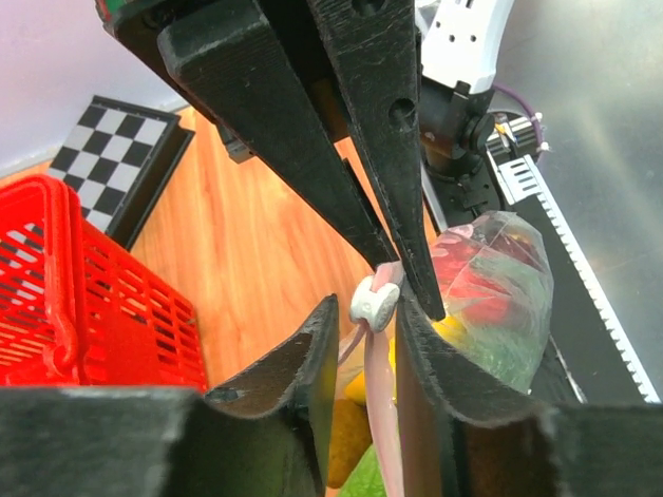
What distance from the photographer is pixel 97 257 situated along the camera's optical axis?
38.0 cm

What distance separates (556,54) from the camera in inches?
21.65

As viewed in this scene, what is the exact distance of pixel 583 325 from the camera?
0.430m

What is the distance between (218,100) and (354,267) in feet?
1.400

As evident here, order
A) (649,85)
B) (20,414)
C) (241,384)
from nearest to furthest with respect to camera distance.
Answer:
(20,414) → (241,384) → (649,85)

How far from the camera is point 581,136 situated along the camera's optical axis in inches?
19.74

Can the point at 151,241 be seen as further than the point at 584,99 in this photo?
Yes

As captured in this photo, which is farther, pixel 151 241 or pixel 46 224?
pixel 151 241

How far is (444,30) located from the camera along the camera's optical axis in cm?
37.7

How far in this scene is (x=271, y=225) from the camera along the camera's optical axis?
1.870 ft

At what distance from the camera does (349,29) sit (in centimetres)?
9.6

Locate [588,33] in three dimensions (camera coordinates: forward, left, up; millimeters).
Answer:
(548, -325, 273)

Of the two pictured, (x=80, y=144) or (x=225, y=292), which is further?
(x=80, y=144)

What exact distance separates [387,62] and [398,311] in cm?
6.7

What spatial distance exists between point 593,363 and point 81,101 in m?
0.762

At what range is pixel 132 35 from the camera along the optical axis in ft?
0.315

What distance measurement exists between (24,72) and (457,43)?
1.933 feet

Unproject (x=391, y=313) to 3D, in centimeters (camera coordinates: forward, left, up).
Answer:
(13.7, -1.8, -2.0)

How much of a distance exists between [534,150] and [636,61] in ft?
0.560

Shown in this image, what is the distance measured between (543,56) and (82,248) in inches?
21.63

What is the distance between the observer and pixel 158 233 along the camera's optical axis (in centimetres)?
61.0

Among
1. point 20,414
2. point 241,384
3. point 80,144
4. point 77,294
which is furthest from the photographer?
point 80,144

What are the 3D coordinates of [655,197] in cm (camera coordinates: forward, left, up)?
(45.4, -34.5, 5.4)
